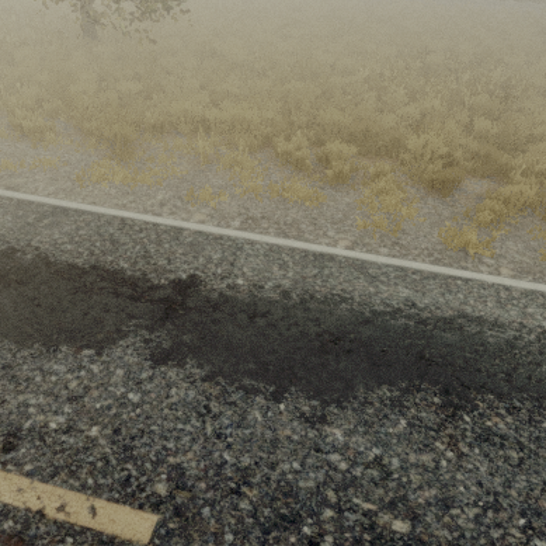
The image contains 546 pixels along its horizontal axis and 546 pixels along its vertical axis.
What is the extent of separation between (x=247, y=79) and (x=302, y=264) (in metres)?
8.13

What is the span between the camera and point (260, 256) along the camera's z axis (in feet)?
17.3

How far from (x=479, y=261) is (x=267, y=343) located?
3.29m

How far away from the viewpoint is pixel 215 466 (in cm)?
306

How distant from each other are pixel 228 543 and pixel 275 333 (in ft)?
6.21

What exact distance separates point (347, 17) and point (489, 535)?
21.5 m

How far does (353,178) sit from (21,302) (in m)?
5.34

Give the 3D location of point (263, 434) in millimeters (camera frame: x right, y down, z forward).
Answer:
(-78, 1201, 3296)

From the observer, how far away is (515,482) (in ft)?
10.4

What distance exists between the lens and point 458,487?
309cm

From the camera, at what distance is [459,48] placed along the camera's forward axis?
16.5 m

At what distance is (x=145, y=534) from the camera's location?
267 centimetres

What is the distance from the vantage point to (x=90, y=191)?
658 cm

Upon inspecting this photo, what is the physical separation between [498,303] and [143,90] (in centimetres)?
878

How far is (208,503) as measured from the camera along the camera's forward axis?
2854mm

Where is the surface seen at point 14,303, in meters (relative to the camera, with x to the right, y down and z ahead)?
(-2.49, 0.30, 4.23)

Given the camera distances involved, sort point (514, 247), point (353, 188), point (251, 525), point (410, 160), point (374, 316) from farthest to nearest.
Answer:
point (410, 160) → point (353, 188) → point (514, 247) → point (374, 316) → point (251, 525)

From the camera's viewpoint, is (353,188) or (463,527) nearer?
(463,527)

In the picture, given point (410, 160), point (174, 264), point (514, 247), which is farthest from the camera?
point (410, 160)

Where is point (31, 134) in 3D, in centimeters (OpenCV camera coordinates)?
(-439, -251, 808)

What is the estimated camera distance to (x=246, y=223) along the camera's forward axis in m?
6.14

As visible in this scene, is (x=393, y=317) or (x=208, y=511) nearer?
(x=208, y=511)

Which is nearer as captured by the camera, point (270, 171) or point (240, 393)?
point (240, 393)
